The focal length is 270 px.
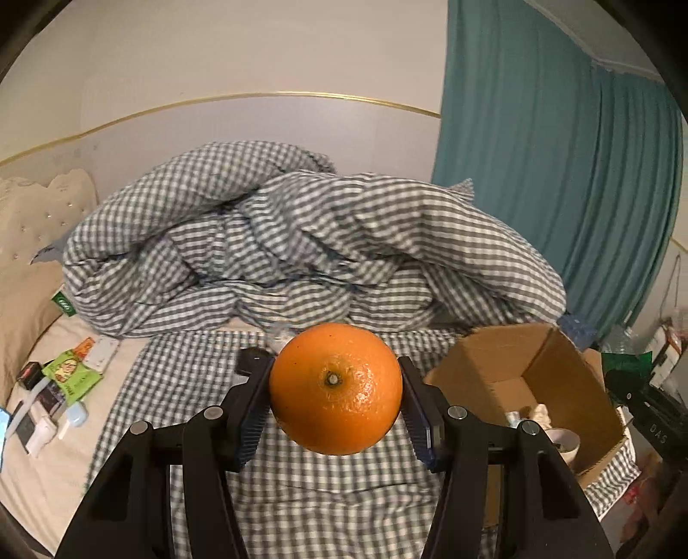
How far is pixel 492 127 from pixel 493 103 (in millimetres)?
161

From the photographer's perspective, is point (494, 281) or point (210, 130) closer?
point (494, 281)

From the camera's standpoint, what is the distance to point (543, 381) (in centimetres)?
39.2

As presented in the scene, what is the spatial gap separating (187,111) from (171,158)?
0.850ft

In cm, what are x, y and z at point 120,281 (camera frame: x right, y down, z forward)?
(-41.8, -2.5, 39.5)

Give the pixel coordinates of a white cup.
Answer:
[563, 443]

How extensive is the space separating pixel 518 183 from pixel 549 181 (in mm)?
348

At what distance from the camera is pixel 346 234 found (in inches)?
18.64

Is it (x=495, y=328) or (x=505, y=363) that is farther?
(x=505, y=363)

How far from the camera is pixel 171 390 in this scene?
1.318 feet

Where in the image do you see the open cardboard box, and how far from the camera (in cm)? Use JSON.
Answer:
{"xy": [523, 366], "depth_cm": 43.7}

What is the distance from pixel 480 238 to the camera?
400 millimetres

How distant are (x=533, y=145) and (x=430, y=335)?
169.4 centimetres

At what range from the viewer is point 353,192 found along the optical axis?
0.433 metres

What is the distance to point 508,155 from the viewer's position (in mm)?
1244

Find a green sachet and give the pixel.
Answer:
[71, 376]

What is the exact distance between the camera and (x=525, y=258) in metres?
0.396

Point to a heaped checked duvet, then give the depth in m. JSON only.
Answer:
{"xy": [301, 250], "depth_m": 0.461}

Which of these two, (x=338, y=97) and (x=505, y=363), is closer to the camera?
(x=505, y=363)

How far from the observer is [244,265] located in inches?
20.31

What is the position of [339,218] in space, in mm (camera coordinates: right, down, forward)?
(8, -134, 456)
